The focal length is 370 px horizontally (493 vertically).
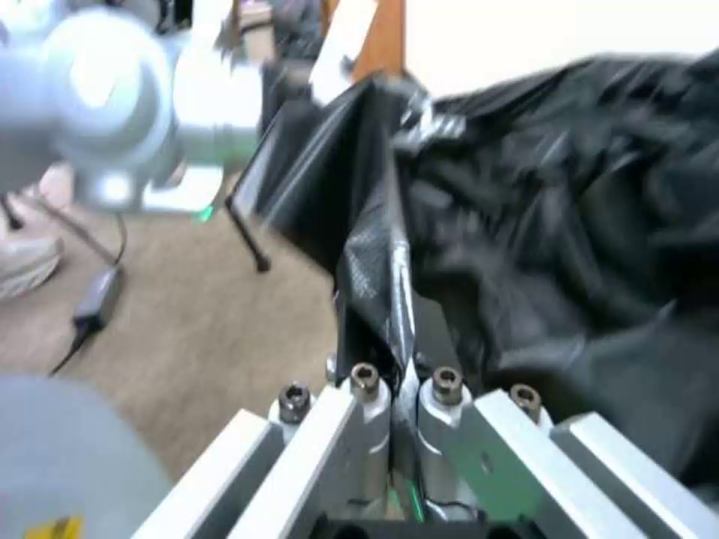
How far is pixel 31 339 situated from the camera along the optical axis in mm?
736

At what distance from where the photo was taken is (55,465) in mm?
247

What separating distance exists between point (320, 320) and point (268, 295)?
0.419 ft

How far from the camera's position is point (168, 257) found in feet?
2.911

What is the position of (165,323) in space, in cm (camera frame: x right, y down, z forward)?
(-39.2, 8.3, 74.4)

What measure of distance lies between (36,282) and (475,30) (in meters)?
1.186

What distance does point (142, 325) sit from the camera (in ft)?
2.454

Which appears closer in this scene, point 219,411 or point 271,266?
point 219,411

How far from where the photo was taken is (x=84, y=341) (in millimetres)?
727

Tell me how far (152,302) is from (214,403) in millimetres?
297

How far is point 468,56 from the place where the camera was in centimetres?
103.0

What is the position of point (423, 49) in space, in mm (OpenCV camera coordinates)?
(242, -613, 1343)

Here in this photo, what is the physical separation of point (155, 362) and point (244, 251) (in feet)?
0.934

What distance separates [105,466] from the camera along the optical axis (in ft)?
0.890

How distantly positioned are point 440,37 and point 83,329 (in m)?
1.153

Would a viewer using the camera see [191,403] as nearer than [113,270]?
Yes

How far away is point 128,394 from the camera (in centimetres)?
63.8

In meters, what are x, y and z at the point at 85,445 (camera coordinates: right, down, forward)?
(-0.204, 0.098, 0.272)

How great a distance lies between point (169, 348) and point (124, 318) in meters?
0.146

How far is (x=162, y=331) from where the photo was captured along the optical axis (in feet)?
2.400

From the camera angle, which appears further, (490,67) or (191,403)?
(490,67)
